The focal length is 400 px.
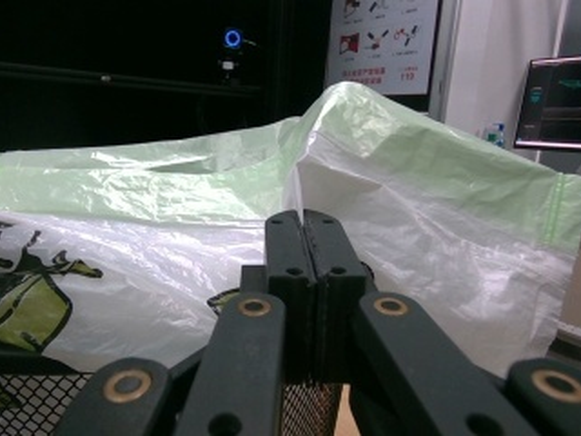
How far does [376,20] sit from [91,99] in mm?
1124

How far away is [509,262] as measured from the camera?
143 mm

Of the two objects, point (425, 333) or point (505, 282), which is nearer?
point (425, 333)

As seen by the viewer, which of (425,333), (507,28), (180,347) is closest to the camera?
(425,333)

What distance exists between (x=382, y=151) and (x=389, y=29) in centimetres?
161.3

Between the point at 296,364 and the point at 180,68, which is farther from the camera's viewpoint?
the point at 180,68

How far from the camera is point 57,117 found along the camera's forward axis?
46.39 inches

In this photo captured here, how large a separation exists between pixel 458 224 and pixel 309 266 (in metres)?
0.085

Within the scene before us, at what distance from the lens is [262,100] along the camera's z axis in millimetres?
1647

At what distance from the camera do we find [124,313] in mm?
116

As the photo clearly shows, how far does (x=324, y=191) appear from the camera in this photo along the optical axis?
0.471 ft

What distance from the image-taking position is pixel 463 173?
158 millimetres

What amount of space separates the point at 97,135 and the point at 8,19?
0.389 metres

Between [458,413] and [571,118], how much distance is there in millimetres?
1876

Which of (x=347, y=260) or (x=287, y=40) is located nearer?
(x=347, y=260)

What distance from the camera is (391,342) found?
0.208 feet

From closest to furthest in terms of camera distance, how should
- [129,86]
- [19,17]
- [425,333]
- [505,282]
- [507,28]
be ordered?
[425,333] → [505,282] → [19,17] → [129,86] → [507,28]

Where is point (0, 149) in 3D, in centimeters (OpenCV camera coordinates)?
(-84.9, -20.0, 109.5)

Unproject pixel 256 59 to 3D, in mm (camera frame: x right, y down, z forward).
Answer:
(-139, -651, 1609)

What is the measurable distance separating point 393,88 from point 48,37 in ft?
3.997

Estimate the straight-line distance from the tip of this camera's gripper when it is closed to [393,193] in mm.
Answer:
56

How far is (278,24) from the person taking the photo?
5.035 feet

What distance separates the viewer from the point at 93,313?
0.383 feet

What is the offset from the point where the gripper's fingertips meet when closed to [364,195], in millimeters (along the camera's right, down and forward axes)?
(25, -17, 35)

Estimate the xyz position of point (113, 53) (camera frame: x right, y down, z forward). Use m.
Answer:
(-0.575, -0.534, 1.239)

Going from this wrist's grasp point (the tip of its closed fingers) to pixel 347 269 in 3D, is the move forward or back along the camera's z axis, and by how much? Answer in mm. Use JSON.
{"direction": "back", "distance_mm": 28}

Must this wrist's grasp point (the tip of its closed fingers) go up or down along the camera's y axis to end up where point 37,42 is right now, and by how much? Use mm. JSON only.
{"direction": "up", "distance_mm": 516}
